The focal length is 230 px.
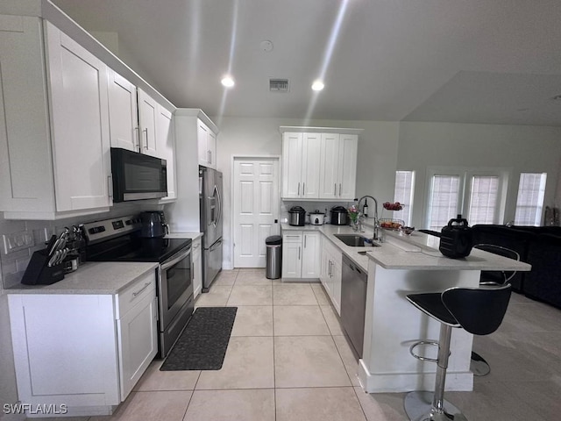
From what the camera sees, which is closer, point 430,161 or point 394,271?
point 394,271

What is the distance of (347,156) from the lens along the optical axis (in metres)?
3.88

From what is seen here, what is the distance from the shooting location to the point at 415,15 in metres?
2.38

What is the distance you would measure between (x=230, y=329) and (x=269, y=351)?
0.55m

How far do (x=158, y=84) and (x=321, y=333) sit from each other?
3.98 meters

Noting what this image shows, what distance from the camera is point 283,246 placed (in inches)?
148

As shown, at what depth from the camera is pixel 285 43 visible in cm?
270

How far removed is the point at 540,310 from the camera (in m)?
3.02

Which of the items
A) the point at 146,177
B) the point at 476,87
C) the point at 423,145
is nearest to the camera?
the point at 146,177

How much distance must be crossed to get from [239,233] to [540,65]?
502 cm

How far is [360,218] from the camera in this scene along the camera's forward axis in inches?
148

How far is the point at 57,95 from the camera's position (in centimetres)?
135

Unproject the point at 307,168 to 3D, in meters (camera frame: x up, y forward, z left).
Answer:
(0.70, 3.89, -0.45)

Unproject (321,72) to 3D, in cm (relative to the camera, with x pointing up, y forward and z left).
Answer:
(190, 317, -56)

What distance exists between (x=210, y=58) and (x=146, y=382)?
3.49 metres

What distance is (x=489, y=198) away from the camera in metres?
4.97

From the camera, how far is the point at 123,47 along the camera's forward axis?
105 inches

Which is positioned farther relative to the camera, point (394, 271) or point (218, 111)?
point (218, 111)

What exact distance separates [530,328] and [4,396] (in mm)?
4697

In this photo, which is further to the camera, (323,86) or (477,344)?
(323,86)

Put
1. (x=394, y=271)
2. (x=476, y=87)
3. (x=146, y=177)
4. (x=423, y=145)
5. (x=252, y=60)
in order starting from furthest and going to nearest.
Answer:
(x=423, y=145) → (x=476, y=87) → (x=252, y=60) → (x=146, y=177) → (x=394, y=271)

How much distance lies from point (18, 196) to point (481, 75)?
16.9ft

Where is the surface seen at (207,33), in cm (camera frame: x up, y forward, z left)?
(199, 259, 82)
